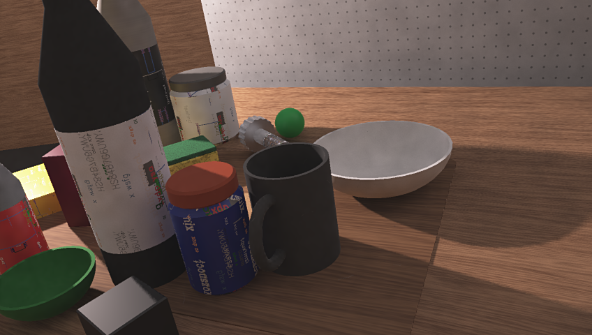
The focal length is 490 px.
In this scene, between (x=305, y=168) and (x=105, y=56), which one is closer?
(x=105, y=56)

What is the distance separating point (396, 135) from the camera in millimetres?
586

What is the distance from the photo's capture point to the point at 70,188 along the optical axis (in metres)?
0.529

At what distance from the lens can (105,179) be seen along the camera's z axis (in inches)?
14.99

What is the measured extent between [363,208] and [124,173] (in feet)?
0.774

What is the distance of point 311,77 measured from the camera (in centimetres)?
100.3

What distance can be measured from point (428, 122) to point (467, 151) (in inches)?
4.36

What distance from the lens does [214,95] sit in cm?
68.5

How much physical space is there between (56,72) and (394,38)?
66.6 centimetres

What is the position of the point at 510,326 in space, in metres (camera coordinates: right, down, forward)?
(0.146, 0.108, 0.333)

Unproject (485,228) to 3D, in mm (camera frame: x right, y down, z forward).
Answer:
(170, 55, 439)

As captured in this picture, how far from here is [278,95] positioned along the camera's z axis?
905 mm

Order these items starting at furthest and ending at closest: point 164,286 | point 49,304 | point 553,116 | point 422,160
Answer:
point 553,116 → point 422,160 → point 164,286 → point 49,304

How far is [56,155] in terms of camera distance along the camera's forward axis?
51.5cm

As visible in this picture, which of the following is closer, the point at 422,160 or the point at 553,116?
the point at 422,160

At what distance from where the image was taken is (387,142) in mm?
589

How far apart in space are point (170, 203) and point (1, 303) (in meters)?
0.171

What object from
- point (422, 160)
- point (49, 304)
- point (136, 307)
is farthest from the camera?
point (422, 160)

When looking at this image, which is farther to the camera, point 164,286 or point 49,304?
point 164,286

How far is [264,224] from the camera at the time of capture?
0.402 meters

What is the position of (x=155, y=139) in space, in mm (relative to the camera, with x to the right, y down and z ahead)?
(-115, -23, 402)

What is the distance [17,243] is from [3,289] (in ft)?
0.142

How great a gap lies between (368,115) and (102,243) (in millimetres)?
450
